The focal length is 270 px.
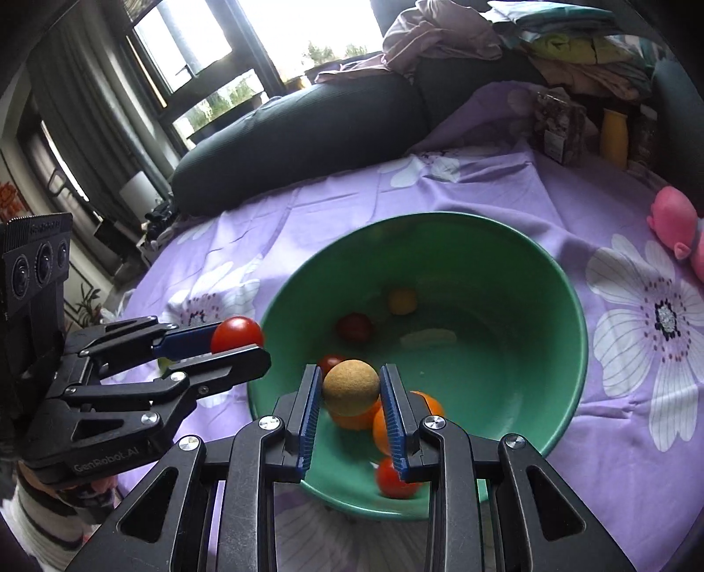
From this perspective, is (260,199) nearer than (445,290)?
No

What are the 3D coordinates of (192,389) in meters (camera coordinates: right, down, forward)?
(-0.068, 0.037, 0.098)

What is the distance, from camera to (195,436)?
6.6cm

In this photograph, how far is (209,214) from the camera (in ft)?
2.190

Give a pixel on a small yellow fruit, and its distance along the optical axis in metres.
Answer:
(401, 300), 0.231 metres

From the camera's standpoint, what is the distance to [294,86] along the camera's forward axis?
0.958 m

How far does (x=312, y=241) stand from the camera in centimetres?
37.2

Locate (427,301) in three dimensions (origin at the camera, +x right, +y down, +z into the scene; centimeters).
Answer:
(6.7, -0.1, 23.2)

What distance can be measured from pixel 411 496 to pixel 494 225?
0.178 m

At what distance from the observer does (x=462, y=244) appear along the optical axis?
19.3cm

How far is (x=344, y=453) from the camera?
16.9 centimetres

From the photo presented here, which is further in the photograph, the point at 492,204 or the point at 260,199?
the point at 260,199

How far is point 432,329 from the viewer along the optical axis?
0.218 meters

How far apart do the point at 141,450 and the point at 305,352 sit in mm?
158

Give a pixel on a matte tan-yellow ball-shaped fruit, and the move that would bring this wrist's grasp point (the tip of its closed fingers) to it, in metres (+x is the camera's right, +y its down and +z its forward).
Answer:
(350,387), offset (-0.001, -0.001, -0.020)

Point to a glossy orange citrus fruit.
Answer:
(433, 406)

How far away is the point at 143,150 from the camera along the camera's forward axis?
89.8 cm

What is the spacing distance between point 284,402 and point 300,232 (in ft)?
1.125

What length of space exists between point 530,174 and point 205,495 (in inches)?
16.75

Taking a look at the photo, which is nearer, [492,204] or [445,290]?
[445,290]
